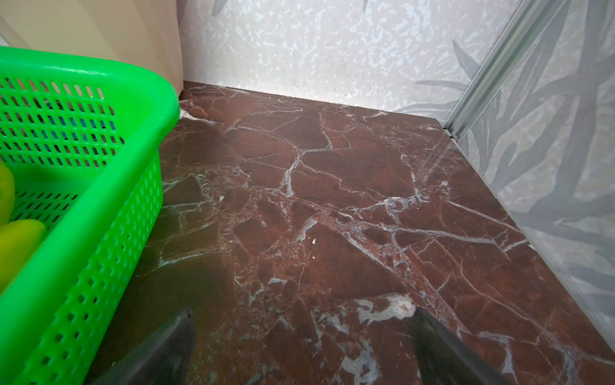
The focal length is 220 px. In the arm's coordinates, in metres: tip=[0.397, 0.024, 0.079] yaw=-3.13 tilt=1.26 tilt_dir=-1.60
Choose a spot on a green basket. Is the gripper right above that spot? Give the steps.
Green basket: pixel (88, 114)
Going straight down, the gripper lands at: (288, 353)
Error right in the picture ≈ -0.178 m
Error up in the picture ≈ 0.135 m
Picture right, in the arm's axes = (cos(yaw), sin(yaw)) = (cos(-3.13), sin(-3.13)) = (-1.000, -0.012)
Picture up, in the arm's axes = (-sin(yaw), cos(yaw)) = (0.012, -1.000)
Move = error right × picture right + error up × picture up = -0.178 × (-1.000, -0.012) + 0.135 × (0.012, -1.000) = (0.180, -0.133) m
Target = tip + move = (0.397, 0.024) + (0.180, -0.133) = (0.577, -0.109) m
Distance to move = √(0.180² + (-0.133)²) = 0.224 m
Lined up (within 0.02 m)? 0.224 ≥ 0.02, so no
